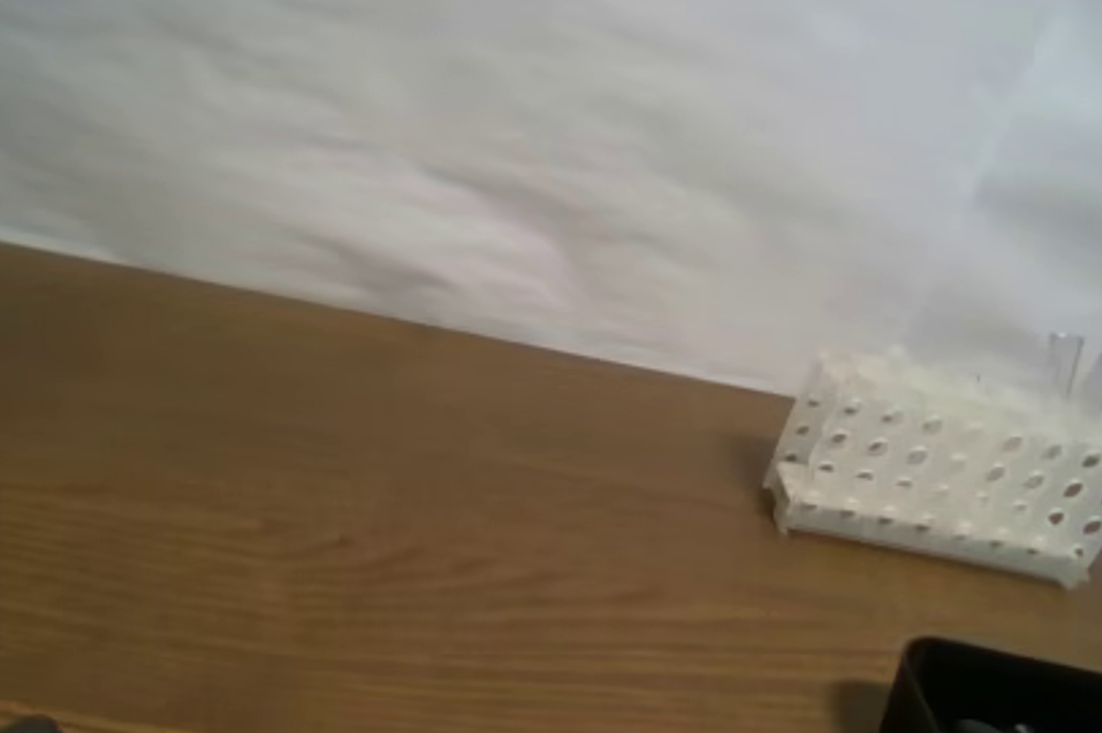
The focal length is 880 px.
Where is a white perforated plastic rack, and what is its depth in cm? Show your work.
Pixel: (932, 462)
Edge pixels: (943, 556), (977, 383)
Apparent span = √((977 - 943)² + (556 - 383)²) = 176 px
Physical span ≈ 9.7 cm
Distance = focal length × physical span / apparent span = 880 × 9.7 / 176 = 48.5 cm
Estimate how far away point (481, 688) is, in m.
0.345
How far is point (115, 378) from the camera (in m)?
0.490
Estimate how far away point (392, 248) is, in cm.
61.0
